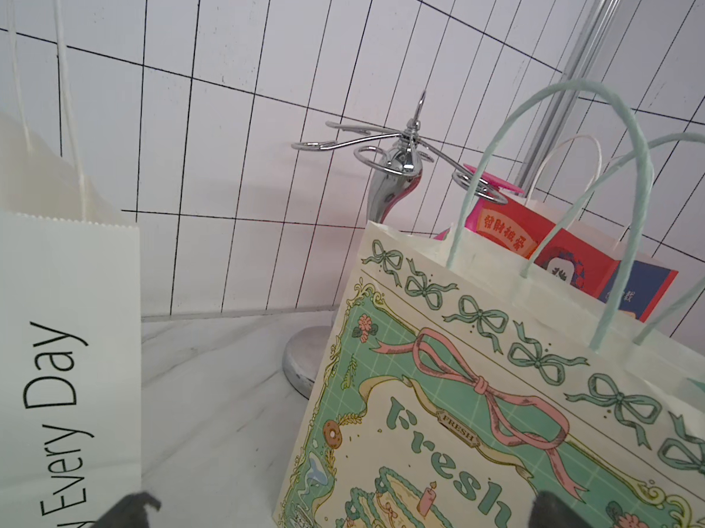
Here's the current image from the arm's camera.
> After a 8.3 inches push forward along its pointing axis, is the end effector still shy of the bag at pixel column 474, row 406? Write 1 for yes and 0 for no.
0
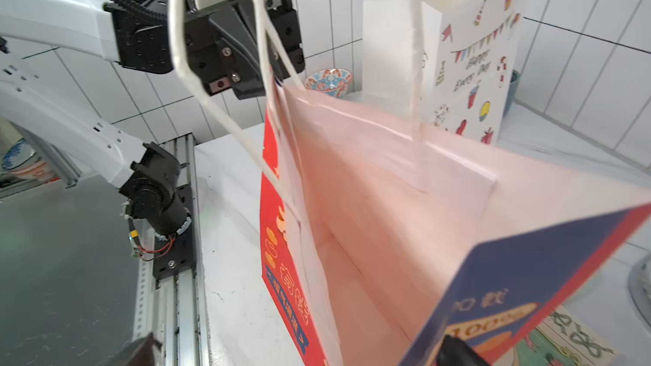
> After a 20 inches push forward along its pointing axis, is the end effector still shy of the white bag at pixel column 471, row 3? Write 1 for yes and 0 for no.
0
